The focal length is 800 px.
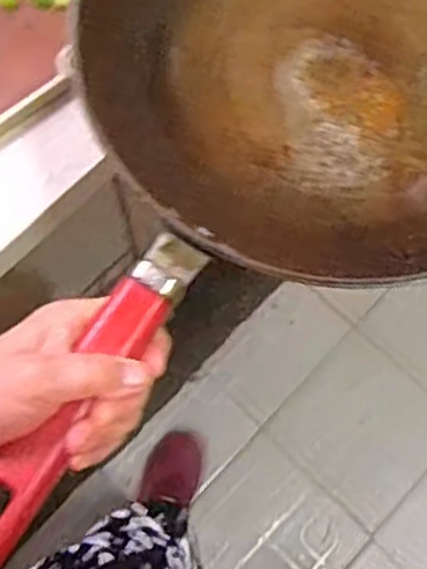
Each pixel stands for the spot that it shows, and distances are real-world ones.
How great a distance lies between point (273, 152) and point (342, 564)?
1047 millimetres

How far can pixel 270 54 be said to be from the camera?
21.52 inches

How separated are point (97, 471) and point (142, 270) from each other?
1069 mm

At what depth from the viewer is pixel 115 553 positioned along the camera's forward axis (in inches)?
30.43

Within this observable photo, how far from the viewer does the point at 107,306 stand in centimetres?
42.3

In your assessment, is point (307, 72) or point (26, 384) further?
point (307, 72)

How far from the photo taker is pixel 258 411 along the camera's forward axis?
1.479 metres

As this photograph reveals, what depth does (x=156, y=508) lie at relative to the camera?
35.09 inches

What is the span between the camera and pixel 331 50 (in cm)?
55.0

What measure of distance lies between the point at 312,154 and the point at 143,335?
18.7 cm

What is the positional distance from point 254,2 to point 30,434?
340 millimetres

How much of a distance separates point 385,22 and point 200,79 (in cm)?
14.4

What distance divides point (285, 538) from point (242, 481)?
11.9cm

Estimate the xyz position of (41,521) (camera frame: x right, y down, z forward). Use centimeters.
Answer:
(-29.3, 39.8, 138.9)

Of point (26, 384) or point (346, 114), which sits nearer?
point (26, 384)

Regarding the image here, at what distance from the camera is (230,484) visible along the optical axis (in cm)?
145.3

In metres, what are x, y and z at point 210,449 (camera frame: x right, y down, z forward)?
(-0.007, 0.293, 1.465)

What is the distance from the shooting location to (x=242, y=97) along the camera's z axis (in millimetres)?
536

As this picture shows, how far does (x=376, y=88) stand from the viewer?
1.772 ft

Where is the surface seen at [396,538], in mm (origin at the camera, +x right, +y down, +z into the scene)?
(311, 429, 1405)
